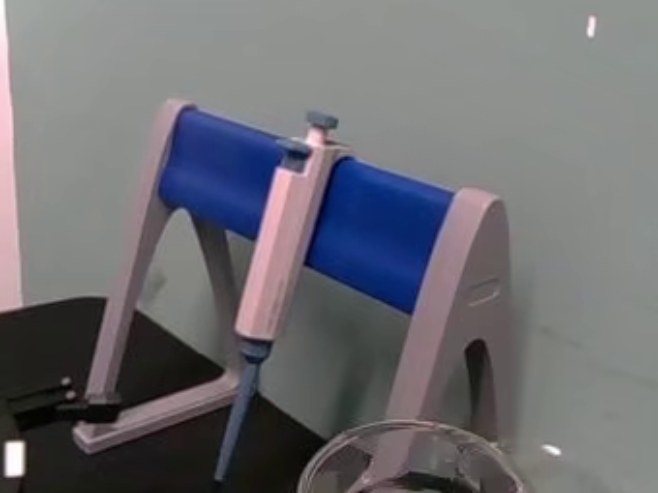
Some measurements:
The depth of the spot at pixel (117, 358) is 23.4 in.
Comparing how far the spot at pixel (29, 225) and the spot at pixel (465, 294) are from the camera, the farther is the spot at pixel (29, 225).
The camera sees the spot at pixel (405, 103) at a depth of 20.9 in.
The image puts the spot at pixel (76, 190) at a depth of 37.5 in.
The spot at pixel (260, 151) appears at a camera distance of 19.6 in.
